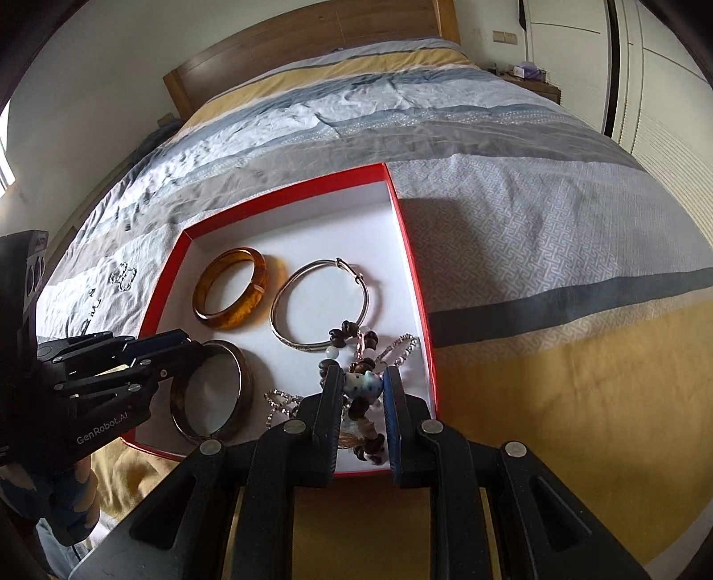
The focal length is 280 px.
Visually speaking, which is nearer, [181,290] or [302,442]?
[302,442]

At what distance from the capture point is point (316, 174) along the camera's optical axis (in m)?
0.284

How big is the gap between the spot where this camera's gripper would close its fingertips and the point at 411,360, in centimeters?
2.9

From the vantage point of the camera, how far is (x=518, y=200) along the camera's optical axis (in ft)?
0.638

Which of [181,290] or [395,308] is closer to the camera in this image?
[395,308]

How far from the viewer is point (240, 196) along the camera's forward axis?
12.05 inches

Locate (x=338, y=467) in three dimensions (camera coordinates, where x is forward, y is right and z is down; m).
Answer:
(0.121, -0.013, 0.083)

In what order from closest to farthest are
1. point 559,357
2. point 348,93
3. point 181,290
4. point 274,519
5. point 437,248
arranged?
point 274,519 < point 559,357 < point 437,248 < point 181,290 < point 348,93

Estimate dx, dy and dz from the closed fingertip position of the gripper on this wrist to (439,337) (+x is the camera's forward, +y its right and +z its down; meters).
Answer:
(0.021, 0.042, -0.018)

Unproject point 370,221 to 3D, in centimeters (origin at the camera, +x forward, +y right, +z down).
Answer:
(21.6, 0.6, -6.6)

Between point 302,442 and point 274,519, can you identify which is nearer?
point 274,519

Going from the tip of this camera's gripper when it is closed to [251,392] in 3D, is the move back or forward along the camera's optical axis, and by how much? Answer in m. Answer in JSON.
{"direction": "forward", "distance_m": 0.025}

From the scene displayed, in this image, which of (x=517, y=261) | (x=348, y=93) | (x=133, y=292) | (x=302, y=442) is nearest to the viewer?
(x=302, y=442)

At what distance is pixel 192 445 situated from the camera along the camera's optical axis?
138 mm

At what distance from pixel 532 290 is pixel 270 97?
122.5 centimetres

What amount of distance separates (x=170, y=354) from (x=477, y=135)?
390mm

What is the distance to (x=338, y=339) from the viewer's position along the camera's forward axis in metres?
0.157

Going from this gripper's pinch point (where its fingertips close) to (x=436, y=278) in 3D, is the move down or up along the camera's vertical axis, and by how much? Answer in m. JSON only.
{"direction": "up", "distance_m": 0.053}

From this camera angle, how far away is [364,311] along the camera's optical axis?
16.9 cm

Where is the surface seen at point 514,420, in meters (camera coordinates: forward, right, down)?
(0.113, 0.075, 0.057)

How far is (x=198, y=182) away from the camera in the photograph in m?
0.408

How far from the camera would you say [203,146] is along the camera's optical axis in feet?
2.084

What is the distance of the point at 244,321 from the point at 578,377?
22.0cm

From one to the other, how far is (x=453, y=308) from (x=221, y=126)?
1064mm

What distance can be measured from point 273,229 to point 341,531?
0.775 feet

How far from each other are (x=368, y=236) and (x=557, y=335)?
0.493 feet

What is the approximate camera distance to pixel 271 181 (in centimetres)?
30.8
